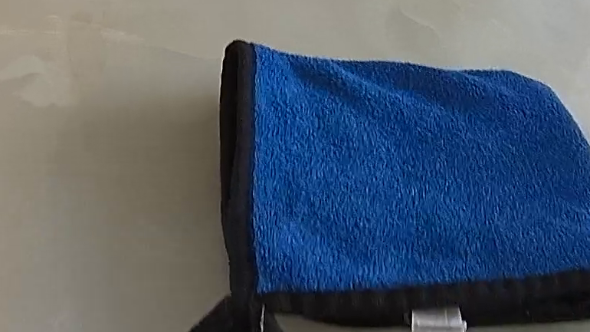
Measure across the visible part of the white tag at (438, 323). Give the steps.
True size ≈ 2.2 cm
Edges: (410, 323), (467, 323)
Size in pixels = 467 - 410 = 57 px
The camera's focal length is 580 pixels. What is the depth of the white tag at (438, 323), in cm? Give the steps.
Distance from the camera = focal length * true size / size in pixels = 580 * 2.2 / 57 = 22.4 cm
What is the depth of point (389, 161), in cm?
24.8
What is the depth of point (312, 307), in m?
0.200
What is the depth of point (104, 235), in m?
0.226
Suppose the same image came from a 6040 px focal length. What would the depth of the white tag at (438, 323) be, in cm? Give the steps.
Distance from the camera = focal length * true size / size in pixels = 6040 * 2.2 / 57 = 233.1 cm
